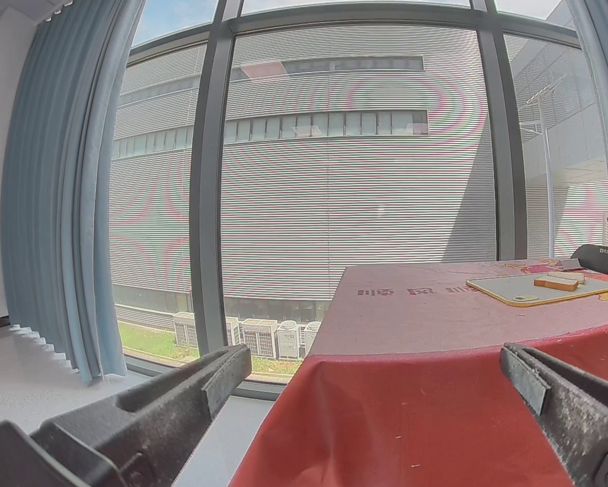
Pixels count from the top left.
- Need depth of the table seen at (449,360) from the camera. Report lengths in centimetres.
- Roughly 21.0 centimetres
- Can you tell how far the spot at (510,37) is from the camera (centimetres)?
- Roughly 92.0 centimetres
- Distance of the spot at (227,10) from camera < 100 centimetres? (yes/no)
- No
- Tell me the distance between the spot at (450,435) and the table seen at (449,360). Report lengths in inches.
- Roughly 3.3 inches
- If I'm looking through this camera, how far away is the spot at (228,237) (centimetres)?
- Roughly 139.8 centimetres
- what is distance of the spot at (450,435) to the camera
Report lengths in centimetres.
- Roughly 20.7 centimetres
